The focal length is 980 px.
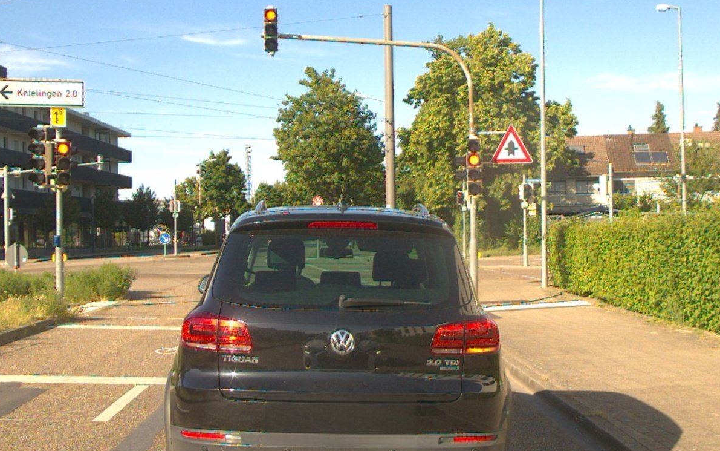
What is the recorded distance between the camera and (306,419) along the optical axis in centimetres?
481

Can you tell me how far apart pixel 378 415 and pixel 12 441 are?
369 centimetres

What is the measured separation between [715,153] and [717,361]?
54.9 m

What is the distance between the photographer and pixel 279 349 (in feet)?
15.3

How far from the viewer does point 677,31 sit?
103 ft

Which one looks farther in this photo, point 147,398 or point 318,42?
point 318,42

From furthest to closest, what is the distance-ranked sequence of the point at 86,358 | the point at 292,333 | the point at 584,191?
the point at 584,191 > the point at 86,358 > the point at 292,333

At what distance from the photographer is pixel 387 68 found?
170ft

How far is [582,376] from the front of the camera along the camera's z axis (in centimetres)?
992

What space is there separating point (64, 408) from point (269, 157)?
61701 mm

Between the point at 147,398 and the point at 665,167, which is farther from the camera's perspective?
the point at 665,167

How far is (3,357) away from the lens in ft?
38.7

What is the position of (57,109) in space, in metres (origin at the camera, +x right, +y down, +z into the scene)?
(-5.98, -2.18, 19.28)

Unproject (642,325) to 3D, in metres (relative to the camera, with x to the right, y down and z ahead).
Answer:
(4.17, 1.41, 14.42)

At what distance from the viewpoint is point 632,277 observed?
1680 cm

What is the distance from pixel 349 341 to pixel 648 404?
4542 mm

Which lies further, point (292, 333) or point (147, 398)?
point (147, 398)

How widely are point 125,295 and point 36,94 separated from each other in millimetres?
5061

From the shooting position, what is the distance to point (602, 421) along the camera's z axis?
7.58 metres

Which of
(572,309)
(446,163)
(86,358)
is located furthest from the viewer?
(446,163)

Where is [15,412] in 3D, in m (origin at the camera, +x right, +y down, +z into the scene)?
(-2.94, 1.52, 8.33)

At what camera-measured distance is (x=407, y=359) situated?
184 inches

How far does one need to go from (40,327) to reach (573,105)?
133ft
